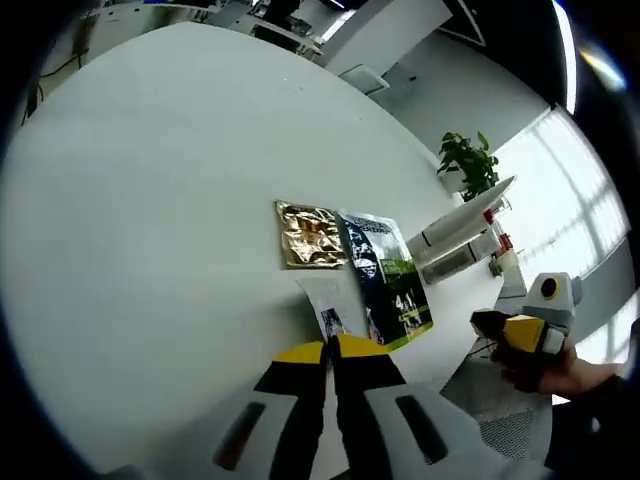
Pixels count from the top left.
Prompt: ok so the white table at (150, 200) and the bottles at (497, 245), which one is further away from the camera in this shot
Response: The bottles.

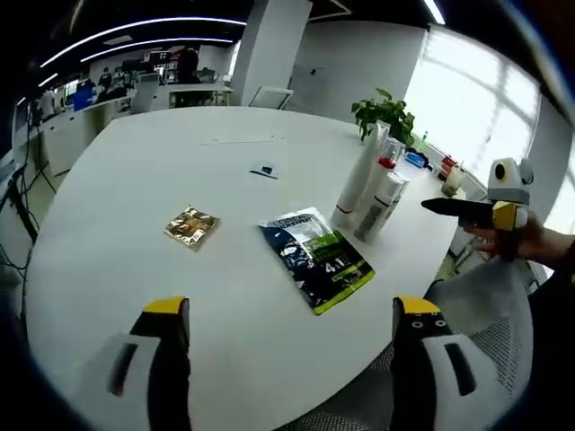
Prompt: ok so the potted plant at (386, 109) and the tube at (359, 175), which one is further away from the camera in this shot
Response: The potted plant.

